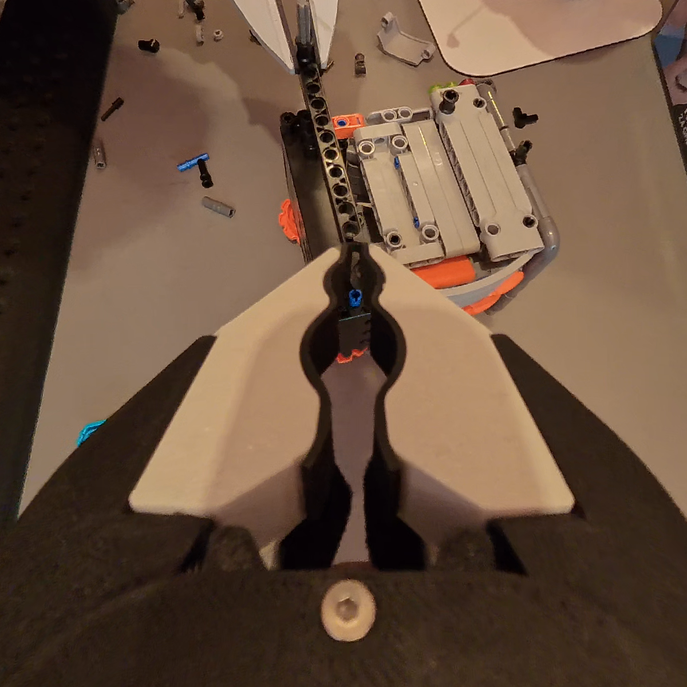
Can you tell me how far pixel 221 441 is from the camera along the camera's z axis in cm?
7.5

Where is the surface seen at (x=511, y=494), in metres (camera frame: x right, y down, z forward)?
(0.024, 0.021, 0.068)

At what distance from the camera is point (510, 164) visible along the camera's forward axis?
193 mm

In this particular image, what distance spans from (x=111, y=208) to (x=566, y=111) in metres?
0.335

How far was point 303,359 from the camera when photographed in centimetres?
9.0

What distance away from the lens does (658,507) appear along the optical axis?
6.6cm

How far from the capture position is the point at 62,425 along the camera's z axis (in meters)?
0.293

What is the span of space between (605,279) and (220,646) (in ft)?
0.950

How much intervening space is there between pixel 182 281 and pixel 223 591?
11.05 inches

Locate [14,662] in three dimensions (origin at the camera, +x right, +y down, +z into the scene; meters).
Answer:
(-0.034, 0.033, 0.054)

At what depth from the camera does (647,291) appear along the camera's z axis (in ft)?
0.880

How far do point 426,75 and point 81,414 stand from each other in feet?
1.102

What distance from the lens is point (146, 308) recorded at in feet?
1.007

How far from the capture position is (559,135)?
0.302 meters

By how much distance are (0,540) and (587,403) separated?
33.1cm

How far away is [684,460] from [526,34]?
1.016 ft

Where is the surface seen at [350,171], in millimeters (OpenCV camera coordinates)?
(3, -83, 210)

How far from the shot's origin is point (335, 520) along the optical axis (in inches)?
10.20
